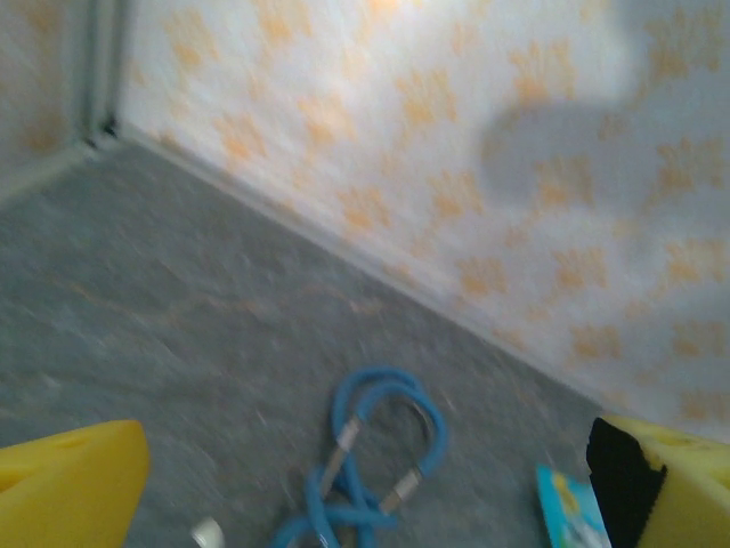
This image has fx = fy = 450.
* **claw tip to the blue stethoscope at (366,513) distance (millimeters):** 178
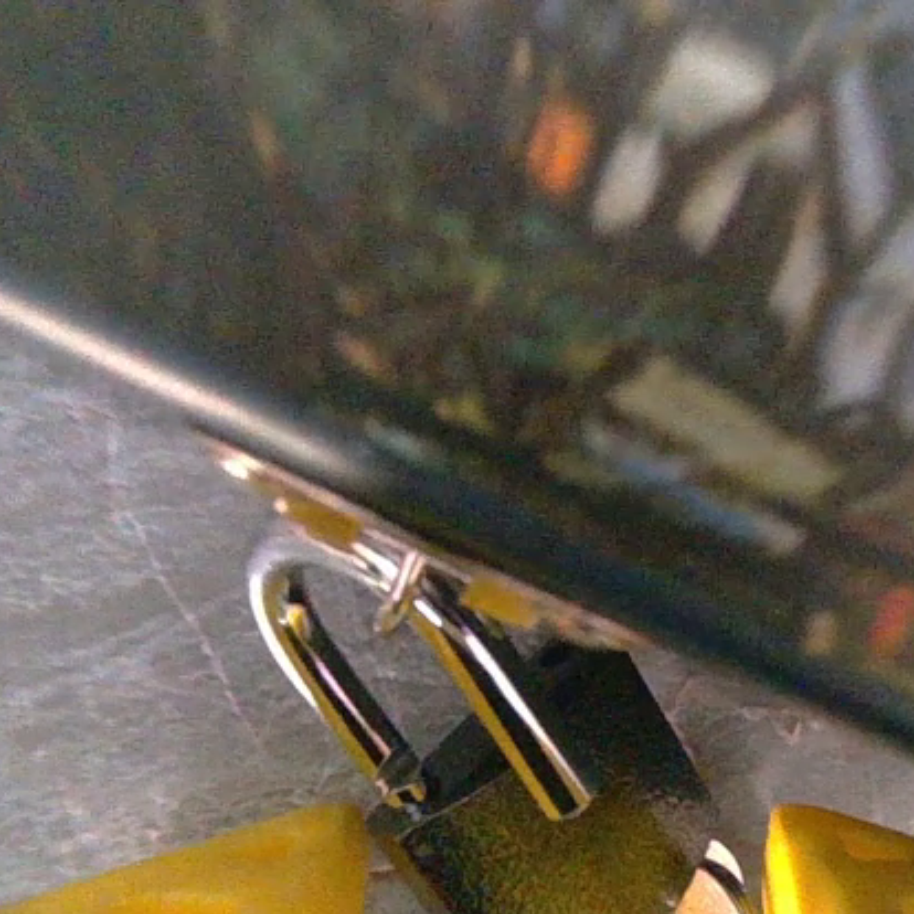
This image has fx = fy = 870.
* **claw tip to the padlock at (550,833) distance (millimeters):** 7
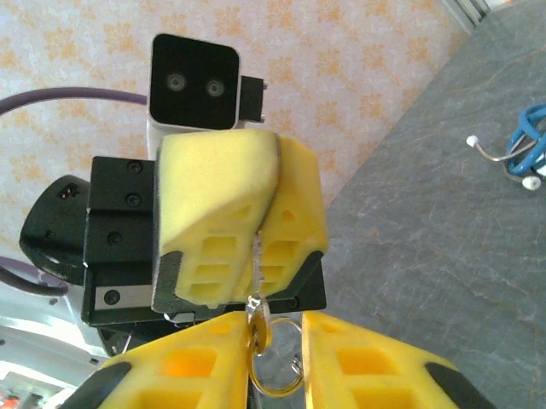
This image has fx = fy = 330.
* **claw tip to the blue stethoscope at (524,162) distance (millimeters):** 326
